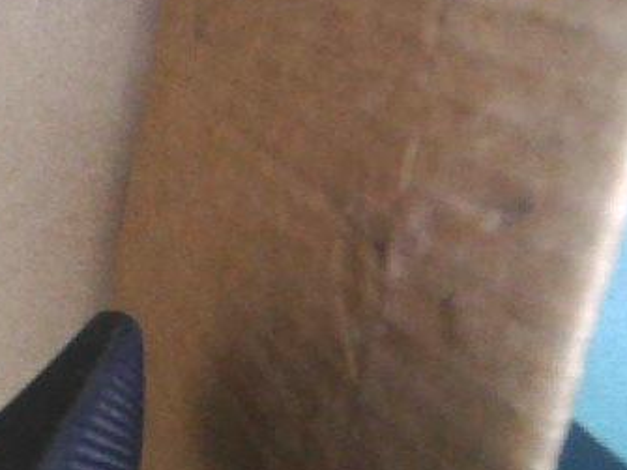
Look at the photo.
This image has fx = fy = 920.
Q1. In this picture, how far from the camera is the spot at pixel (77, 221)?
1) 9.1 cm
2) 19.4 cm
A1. 2

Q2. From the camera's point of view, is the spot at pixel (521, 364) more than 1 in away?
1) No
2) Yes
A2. 2

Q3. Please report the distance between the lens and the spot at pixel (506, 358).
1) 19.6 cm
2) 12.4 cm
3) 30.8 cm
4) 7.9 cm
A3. 4

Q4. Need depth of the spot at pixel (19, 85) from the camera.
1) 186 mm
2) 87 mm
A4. 1

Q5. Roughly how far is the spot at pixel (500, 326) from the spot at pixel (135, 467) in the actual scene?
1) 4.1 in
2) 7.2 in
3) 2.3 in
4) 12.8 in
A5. 3

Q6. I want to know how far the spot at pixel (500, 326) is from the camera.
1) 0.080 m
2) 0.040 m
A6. 1

